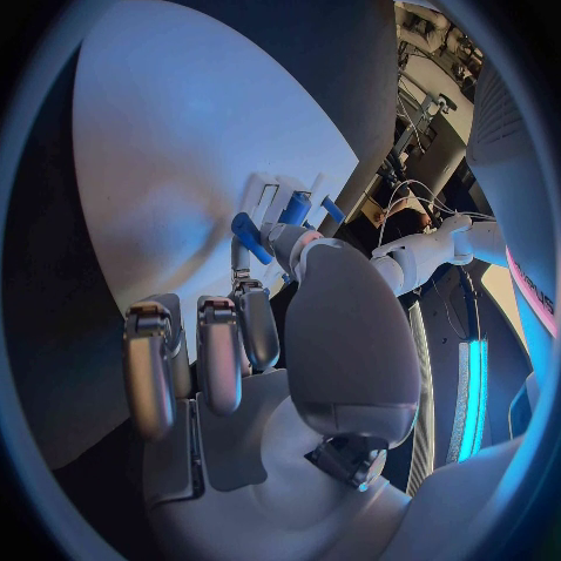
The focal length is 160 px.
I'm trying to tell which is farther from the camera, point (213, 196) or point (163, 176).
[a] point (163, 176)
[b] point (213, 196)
b
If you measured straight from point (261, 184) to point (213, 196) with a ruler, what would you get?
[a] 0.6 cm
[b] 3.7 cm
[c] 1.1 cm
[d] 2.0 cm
b
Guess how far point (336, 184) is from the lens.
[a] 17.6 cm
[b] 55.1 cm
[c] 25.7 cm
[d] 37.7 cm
c
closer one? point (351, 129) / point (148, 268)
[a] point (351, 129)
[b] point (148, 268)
b
